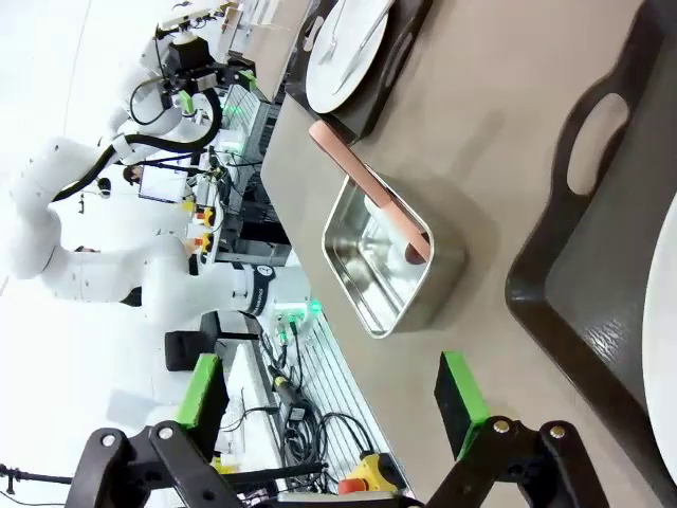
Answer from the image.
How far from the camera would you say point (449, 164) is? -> 0.385 metres
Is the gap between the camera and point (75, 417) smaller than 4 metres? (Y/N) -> Y
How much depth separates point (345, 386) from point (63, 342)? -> 1.835 metres
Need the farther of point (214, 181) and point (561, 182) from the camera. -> Point (214, 181)
